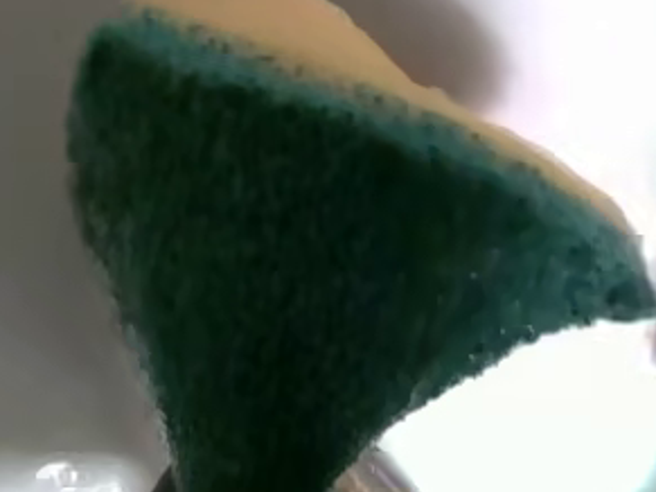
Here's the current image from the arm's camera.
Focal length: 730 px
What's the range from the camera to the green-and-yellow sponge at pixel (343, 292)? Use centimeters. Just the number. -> 7.6
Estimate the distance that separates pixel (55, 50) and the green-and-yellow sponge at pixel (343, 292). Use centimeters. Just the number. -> 4.7
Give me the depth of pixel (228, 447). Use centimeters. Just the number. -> 7.3
